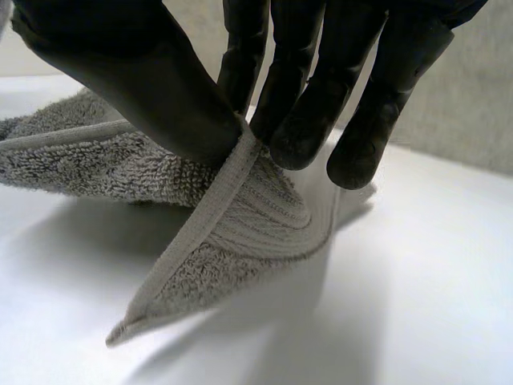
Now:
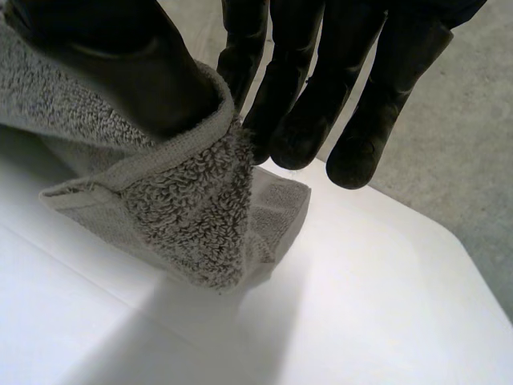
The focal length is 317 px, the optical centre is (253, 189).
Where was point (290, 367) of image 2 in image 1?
out of view
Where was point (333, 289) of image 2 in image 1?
out of view
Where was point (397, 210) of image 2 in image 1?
out of view
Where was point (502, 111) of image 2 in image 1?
out of view
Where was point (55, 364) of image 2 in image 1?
out of view
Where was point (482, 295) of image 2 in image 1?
out of view
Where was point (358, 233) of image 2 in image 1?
out of view
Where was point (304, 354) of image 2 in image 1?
out of view
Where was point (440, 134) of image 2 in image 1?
out of view
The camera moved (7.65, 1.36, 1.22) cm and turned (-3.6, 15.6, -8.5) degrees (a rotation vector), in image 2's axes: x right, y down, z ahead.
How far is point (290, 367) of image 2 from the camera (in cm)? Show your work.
Match in image 1: out of view, so can't triangulate
Estimated depth ≈ 20.5 cm
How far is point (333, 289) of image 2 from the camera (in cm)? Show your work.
Match in image 1: out of view, so can't triangulate
Estimated depth ≈ 29.3 cm
